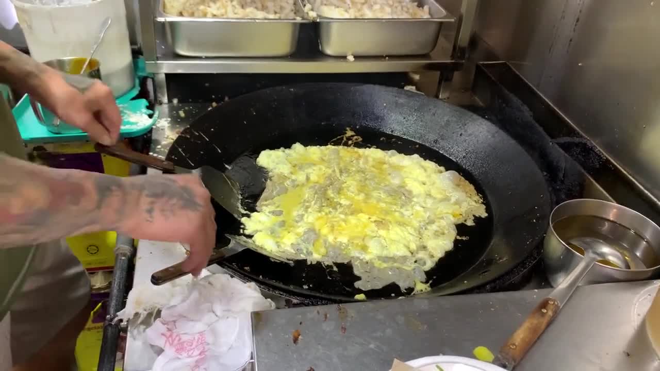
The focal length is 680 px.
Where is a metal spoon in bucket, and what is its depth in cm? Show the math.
Pixel: (556, 300)
Endpoints: (499, 365), (606, 243)
Span in the image = sqrt((606 - 499)**2 + (365 - 243)**2) = 162 px
Actual span ~ 20.4 cm
Distance from the camera = focal length * actual span / span in the image = 680 * 20.4 / 162 = 85.6 cm
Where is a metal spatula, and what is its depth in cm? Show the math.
Pixel: (205, 172)
Endpoints: (97, 143), (240, 197)
Span in the image = sqrt((240 - 97)**2 + (197 - 143)**2) = 153 px
Actual span ~ 24.7 cm
Distance from the camera = focal length * actual span / span in the image = 680 * 24.7 / 153 = 109.8 cm
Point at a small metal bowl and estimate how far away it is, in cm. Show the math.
Pixel: (77, 66)
Endpoints: (44, 62), (100, 70)
Span in the image = sqrt((100 - 44)**2 + (70 - 62)**2) = 57 px
Actual span ~ 9.8 cm
Distance from the camera = focal length * actual span / span in the image = 680 * 9.8 / 57 = 116.9 cm
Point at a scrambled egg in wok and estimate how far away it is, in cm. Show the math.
Pixel: (361, 211)
Endpoints: (260, 201), (485, 215)
Span in the image = sqrt((485 - 260)**2 + (215 - 201)**2) = 225 px
Actual span ~ 38.3 cm
Distance from the camera = focal length * actual span / span in the image = 680 * 38.3 / 225 = 115.8 cm
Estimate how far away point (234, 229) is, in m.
1.078
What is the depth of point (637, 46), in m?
1.121
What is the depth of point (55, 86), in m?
0.963
